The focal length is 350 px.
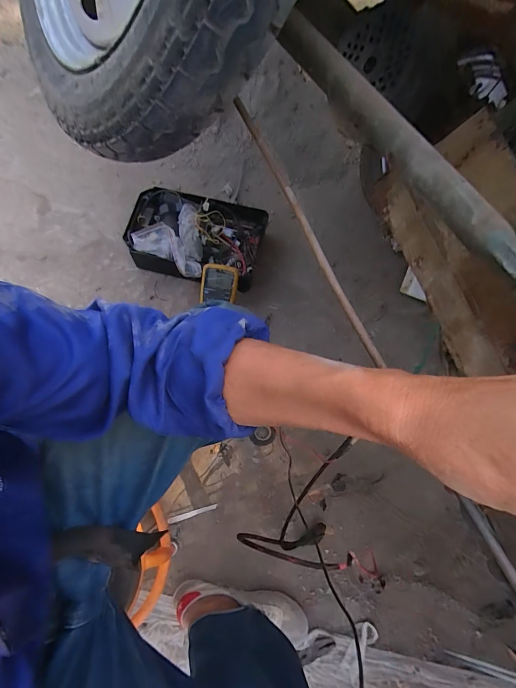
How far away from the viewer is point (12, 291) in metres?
0.24

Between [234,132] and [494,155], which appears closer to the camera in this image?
[494,155]

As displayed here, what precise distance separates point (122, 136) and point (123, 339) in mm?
181

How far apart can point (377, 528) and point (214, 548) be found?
0.37m

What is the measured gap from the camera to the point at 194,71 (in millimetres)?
255

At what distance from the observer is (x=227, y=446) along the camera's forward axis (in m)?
0.80

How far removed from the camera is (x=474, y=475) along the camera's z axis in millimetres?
175

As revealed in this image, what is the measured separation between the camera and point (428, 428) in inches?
7.45

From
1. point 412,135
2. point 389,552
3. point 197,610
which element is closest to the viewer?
point 412,135

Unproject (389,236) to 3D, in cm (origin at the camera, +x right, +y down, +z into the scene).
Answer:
(36.4, -29.7, 104.1)

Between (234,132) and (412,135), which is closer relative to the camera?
(412,135)

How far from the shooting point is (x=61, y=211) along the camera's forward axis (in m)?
0.96

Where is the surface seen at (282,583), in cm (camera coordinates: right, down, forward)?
(4.9, 51.6, 71.3)

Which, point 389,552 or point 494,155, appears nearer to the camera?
point 494,155

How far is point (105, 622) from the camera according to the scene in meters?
0.37

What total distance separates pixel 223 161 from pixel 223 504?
1.00 metres

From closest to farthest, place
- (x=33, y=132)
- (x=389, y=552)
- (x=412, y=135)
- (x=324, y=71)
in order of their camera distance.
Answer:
(x=412, y=135)
(x=324, y=71)
(x=389, y=552)
(x=33, y=132)

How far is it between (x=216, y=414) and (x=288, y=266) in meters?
0.82

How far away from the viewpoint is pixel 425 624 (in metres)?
0.72

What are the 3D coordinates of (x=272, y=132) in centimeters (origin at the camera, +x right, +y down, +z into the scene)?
(3.7, -66.6, 116.0)

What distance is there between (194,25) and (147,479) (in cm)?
41.4

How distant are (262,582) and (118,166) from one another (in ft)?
3.69

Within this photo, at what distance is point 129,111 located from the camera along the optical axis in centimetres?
28.9
